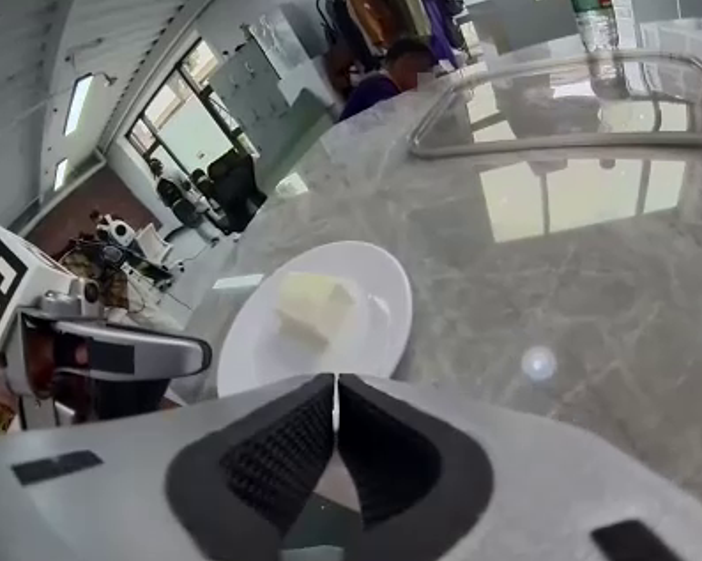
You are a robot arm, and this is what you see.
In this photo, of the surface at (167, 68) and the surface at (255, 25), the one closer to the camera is the surface at (255, 25).
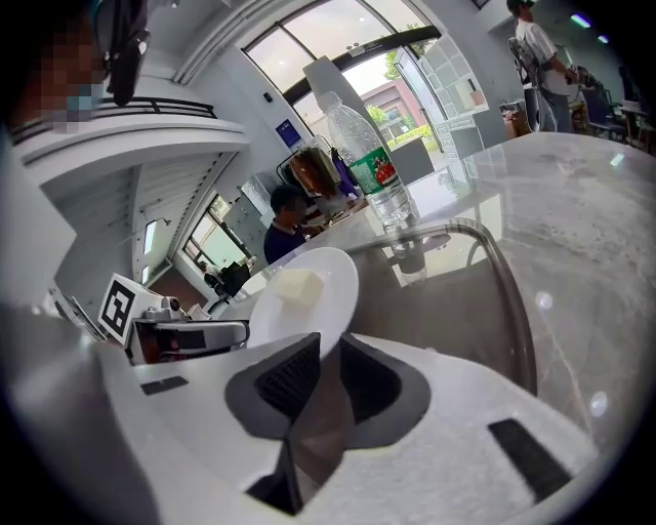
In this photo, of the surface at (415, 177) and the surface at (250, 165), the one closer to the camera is the surface at (415, 177).
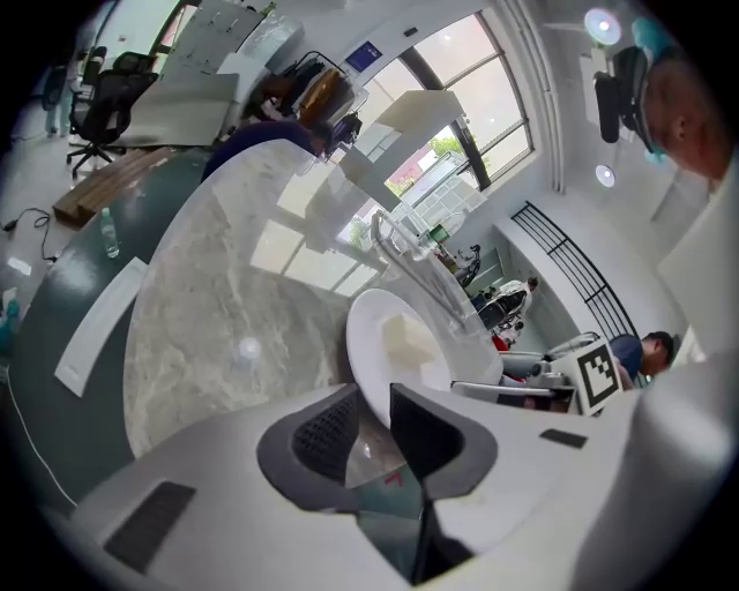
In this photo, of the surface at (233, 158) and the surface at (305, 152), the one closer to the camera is the surface at (233, 158).
